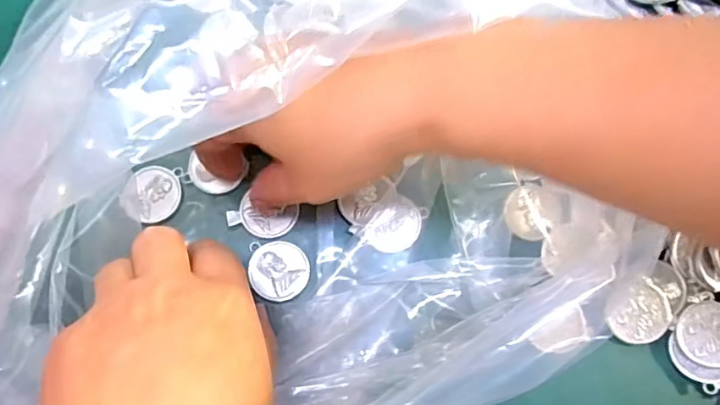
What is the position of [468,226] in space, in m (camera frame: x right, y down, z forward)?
(0.051, 0.011, 0.254)

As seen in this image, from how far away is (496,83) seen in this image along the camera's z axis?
17.7cm

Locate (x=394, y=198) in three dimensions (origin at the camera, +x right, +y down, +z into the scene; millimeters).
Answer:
(17, -2, 270)

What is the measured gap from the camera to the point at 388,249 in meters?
0.264

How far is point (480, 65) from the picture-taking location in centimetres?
17.5

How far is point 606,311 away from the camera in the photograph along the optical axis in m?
0.255

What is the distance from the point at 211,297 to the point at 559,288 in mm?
133

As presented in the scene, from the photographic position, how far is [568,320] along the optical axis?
0.206 meters

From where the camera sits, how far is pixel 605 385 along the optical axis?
0.814 ft

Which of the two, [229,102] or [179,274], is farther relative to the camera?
[179,274]

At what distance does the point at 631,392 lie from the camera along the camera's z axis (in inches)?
9.76

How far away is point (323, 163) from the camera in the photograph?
0.202m

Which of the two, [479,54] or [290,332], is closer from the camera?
[479,54]

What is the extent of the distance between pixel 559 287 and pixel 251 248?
0.143 m

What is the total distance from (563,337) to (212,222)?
0.169 metres

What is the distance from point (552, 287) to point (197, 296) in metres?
0.136

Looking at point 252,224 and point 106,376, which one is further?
point 252,224

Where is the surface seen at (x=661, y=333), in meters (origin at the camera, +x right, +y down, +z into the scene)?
(0.142, 0.062, 0.253)

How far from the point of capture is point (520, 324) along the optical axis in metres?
0.212

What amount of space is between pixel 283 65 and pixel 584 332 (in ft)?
0.487

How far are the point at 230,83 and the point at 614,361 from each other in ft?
0.702

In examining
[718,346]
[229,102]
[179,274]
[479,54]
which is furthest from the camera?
[718,346]

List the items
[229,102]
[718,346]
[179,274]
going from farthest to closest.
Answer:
[718,346] → [179,274] → [229,102]
